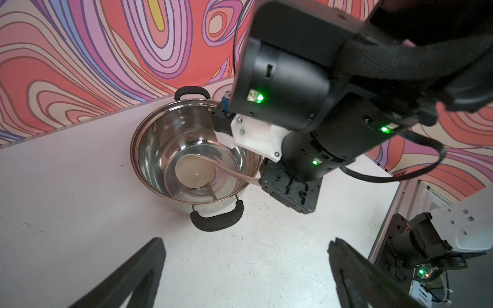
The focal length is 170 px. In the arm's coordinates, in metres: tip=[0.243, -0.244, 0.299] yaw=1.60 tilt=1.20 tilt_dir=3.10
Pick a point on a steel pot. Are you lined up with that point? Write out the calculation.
Steel pot: pixel (175, 132)
Spot straight below the gripper: (217, 293)
Gap right in the image ≈ -0.139 m
Gap up in the image ≈ 0.286 m
Image right, in the arm's axes = (cos(yaw), sin(yaw)) = (cos(1.60), sin(1.60)) = (-0.029, 1.000)
Image up, in the arm's axes = (-sin(yaw), cos(yaw)) = (-1.000, -0.029)
Move = gap right × image right + gap up × image up = -0.139 × (-0.029, 1.000) + 0.286 × (-1.000, -0.029) = (-0.282, -0.147) m
New position = tip + move = (0.243, -0.244) + (-0.282, -0.147) = (-0.039, -0.391) m
Distance to move = √((-0.282)² + (-0.147)²) = 0.318 m
Lined up (within 0.02 m)? 0.318 ≥ 0.02, so no
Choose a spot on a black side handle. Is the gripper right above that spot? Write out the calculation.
Black side handle: pixel (190, 89)
Spot straight below the gripper: (217, 293)
Gap right in the image ≈ -0.118 m
Gap up in the image ≈ 0.380 m
Image right, in the arm's axes = (cos(yaw), sin(yaw)) = (cos(1.60), sin(1.60)) = (-0.029, 1.000)
Image up, in the arm's axes = (-sin(yaw), cos(yaw)) = (-1.000, -0.029)
Move = gap right × image right + gap up × image up = -0.118 × (-0.029, 1.000) + 0.380 × (-1.000, -0.029) = (-0.377, -0.129) m
New position = tip + move = (0.243, -0.244) + (-0.377, -0.129) = (-0.134, -0.373) m
Distance to move = √((-0.377)² + (-0.129)²) = 0.398 m
Lined up (within 0.02 m)? 0.398 ≥ 0.02, so no
